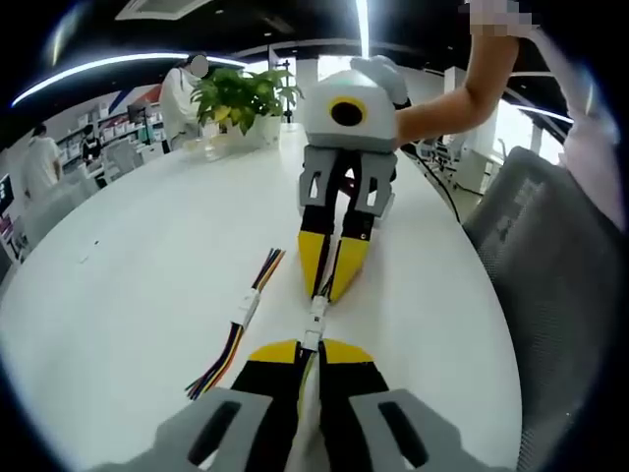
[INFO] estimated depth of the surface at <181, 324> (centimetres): 14
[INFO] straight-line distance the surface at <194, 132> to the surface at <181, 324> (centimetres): 143
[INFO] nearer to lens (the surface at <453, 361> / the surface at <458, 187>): surface at <453, 361>
